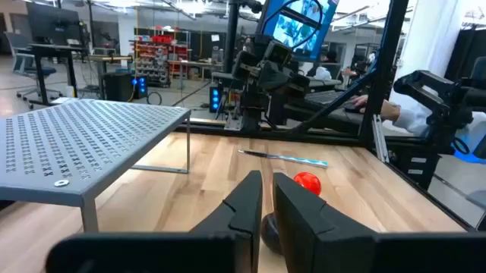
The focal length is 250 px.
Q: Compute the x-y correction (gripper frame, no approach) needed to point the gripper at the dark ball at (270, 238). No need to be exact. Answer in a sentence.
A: Move the gripper 19 millimetres to the right and 152 millimetres down.
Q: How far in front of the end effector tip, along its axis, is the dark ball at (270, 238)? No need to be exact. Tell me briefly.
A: Still 133 millimetres.
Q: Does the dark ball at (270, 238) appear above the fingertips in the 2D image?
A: No.
